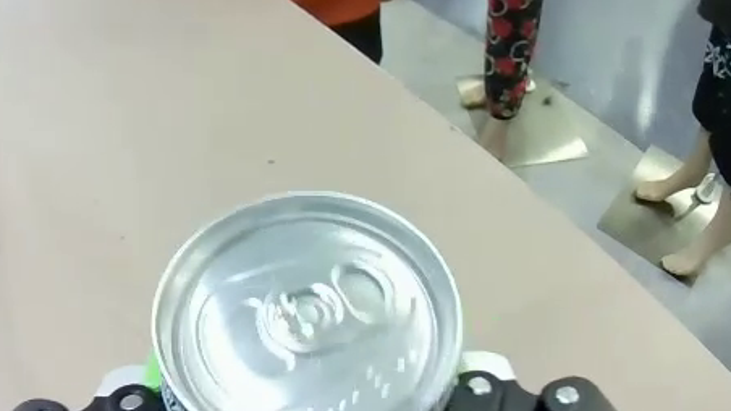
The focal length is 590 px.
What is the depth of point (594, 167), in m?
1.463
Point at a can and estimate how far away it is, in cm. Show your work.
Position in the image: (308, 330)
Endpoints: (154, 342), (461, 342)
Apparent size = 461 - 154 = 307 px
Physical size ≈ 5.4 cm
Depth = focal length * physical size / apparent size = 590 * 5.4 / 307 = 10.4 cm
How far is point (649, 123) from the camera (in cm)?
154.8
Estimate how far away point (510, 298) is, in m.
0.239
